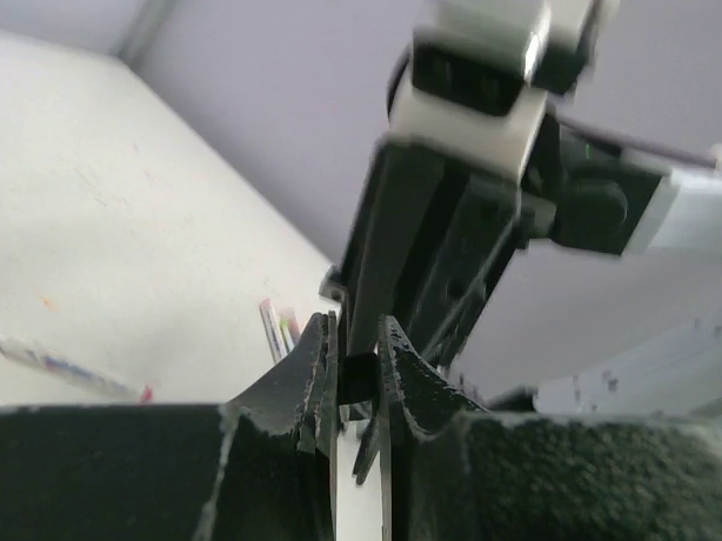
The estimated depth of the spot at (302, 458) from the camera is 3 in.
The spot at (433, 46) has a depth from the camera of 6 in.
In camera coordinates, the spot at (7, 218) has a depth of 14 in.
